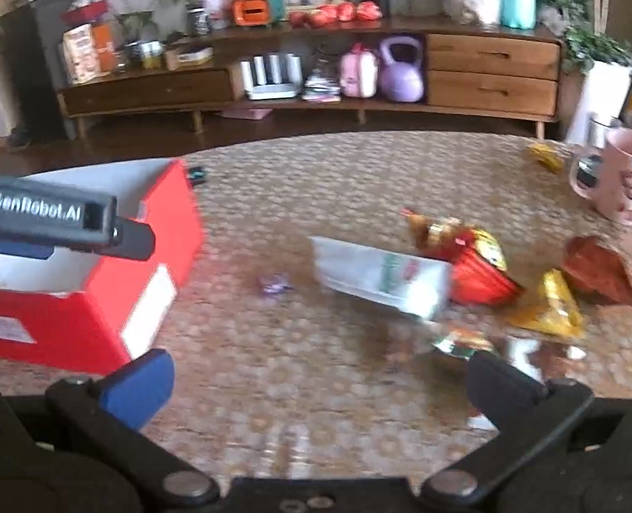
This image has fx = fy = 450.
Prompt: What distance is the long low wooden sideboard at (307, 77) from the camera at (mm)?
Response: 1928 mm

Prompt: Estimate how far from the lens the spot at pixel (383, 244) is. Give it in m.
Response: 0.480 m

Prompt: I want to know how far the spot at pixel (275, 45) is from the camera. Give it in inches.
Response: 73.8 in

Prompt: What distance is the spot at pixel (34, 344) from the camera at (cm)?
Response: 35.2 cm

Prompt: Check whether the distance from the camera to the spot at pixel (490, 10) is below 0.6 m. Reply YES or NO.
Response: NO

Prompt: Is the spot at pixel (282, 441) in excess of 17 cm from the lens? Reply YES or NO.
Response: YES

